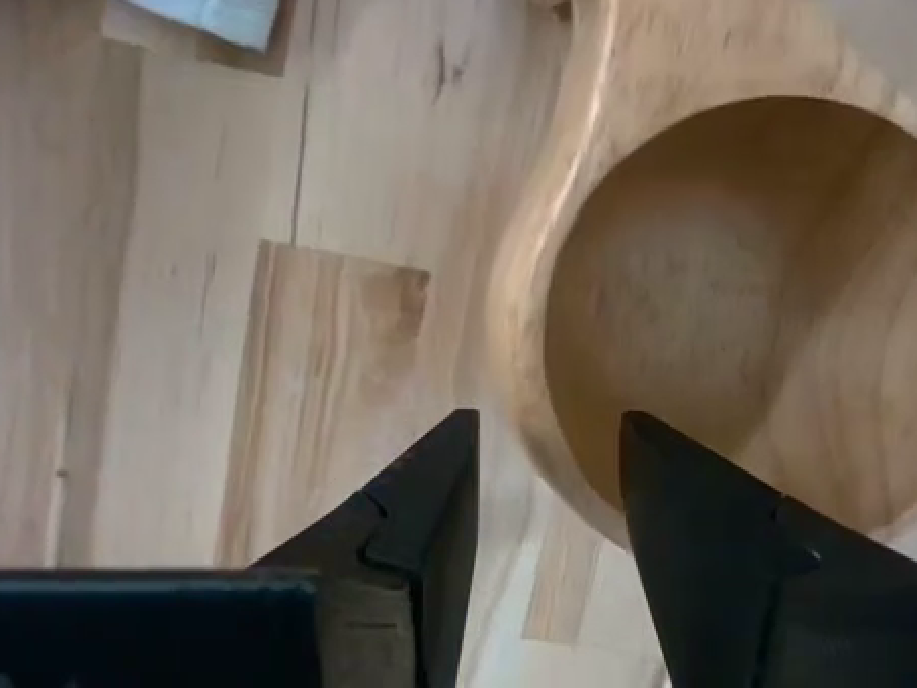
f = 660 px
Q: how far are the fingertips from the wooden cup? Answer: Approximately 7.0 centimetres
